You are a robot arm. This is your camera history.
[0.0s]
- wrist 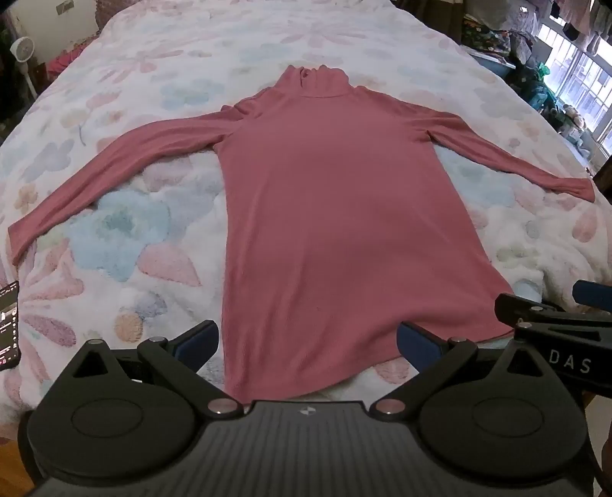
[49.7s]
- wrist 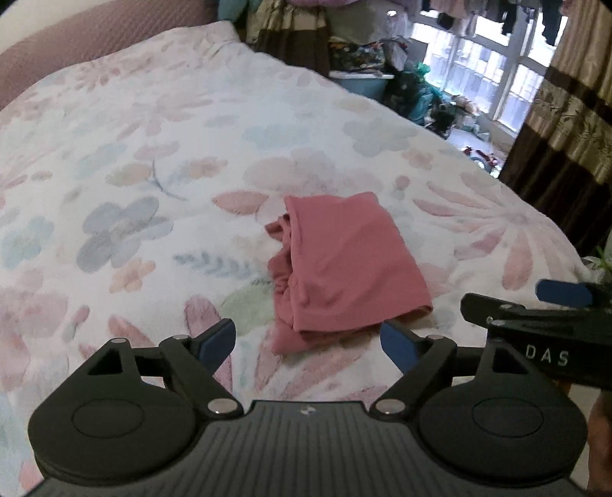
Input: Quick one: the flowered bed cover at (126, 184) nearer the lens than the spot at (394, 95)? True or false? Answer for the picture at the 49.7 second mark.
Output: True.
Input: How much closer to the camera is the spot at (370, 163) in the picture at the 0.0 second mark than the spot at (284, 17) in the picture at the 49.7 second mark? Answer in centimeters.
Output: 86.5
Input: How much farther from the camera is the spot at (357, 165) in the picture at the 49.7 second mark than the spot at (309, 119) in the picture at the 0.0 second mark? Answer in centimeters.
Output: 10.8
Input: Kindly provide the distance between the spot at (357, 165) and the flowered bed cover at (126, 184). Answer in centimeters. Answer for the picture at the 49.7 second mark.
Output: 46.2
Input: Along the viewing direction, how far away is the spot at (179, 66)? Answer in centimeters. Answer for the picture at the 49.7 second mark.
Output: 101.8
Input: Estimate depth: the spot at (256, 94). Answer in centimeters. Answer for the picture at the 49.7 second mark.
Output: 77.3
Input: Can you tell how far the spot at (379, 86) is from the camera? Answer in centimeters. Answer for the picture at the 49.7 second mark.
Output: 169.2
